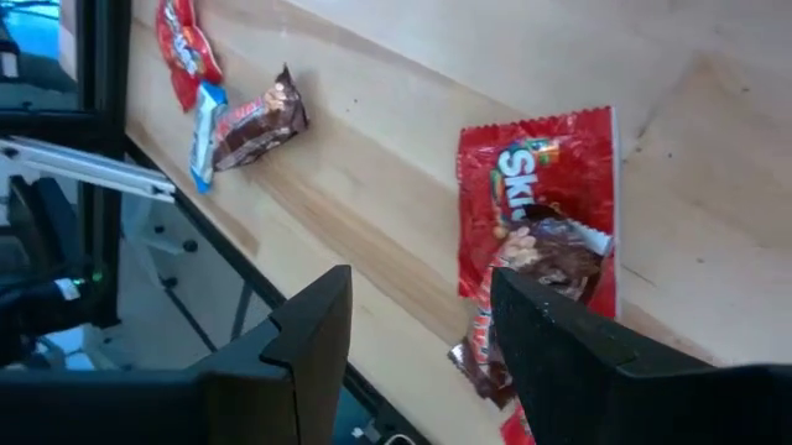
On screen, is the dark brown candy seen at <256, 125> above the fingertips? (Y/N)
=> Y
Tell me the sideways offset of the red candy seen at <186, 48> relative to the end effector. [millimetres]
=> 167 mm left
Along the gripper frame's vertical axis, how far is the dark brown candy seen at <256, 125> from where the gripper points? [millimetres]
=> 23 mm up
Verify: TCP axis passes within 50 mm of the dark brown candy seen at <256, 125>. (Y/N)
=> N
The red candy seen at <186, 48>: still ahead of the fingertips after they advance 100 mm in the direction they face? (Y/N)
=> Y
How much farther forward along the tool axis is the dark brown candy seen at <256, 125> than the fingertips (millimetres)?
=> About 154 mm
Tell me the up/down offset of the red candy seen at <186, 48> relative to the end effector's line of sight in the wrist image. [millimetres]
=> 71 mm up
